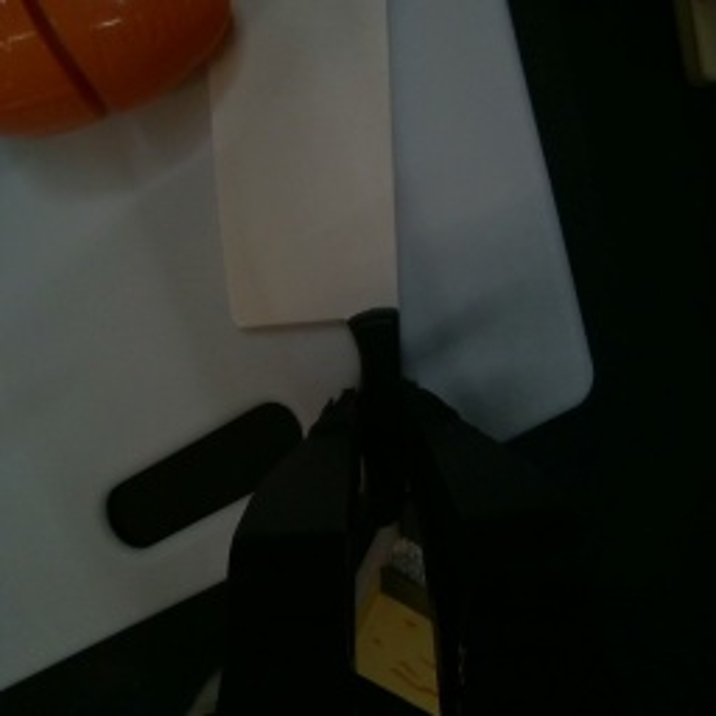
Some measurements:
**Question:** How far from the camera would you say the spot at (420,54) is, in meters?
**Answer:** 0.131

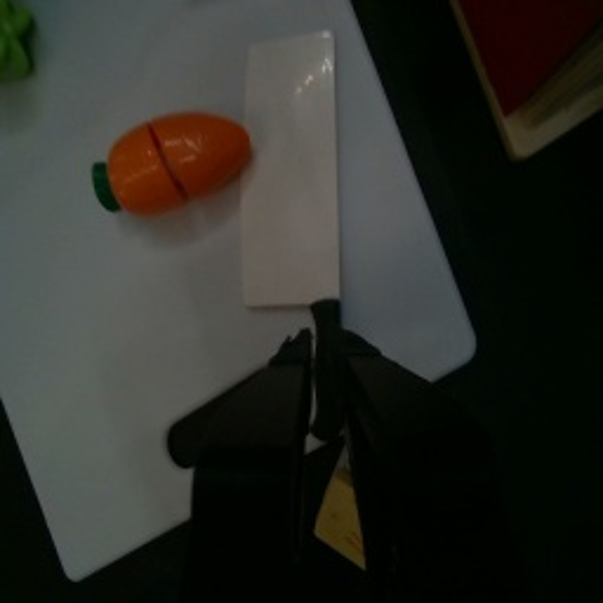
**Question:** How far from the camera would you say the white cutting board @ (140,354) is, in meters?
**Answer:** 0.216

